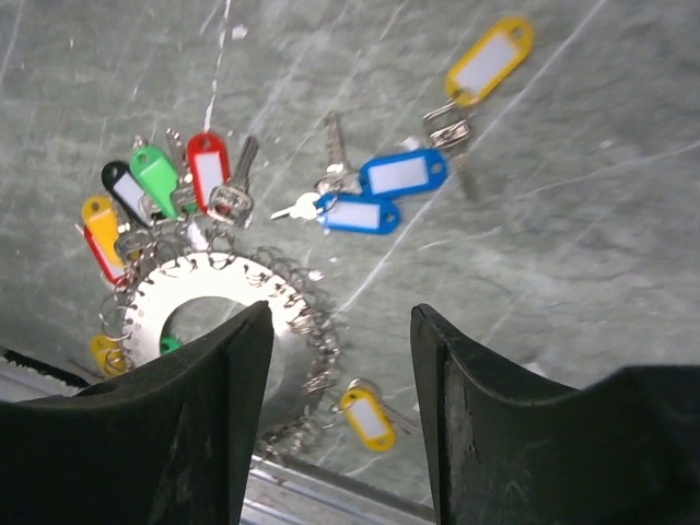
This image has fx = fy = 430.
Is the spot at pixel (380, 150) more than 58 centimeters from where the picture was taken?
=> No
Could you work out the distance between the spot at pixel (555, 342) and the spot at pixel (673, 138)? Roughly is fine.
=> About 12 centimeters
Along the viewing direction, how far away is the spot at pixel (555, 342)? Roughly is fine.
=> About 25 centimeters
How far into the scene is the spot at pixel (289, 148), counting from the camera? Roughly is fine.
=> About 24 centimeters
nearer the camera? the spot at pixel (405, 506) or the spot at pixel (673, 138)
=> The spot at pixel (673, 138)
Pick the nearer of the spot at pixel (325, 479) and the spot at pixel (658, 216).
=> The spot at pixel (658, 216)
